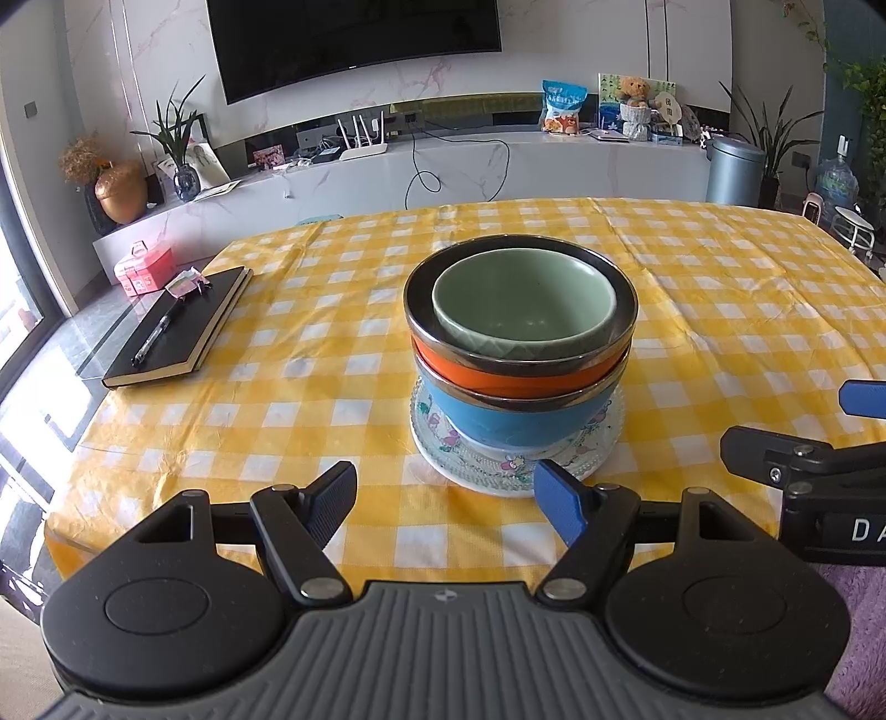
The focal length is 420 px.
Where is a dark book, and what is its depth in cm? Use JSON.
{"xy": [180, 351], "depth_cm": 37.3}
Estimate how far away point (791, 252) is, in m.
0.454
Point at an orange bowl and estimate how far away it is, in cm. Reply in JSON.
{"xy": [499, 386], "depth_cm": 18.7}
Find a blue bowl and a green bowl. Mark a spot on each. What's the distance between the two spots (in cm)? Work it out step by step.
Blue bowl: at (512, 431), depth ≈ 20.8 cm
Green bowl: at (512, 303), depth ≈ 24.1 cm
Difference across the image ≈ 7.1 cm
Depth difference = 24.1 - 20.8 = 3.3 cm
Total distance = √(difference across the image² + depth difference²) = √(7.1² + 3.3²) = 7.8 cm
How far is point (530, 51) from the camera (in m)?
1.336
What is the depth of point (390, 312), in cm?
41.3
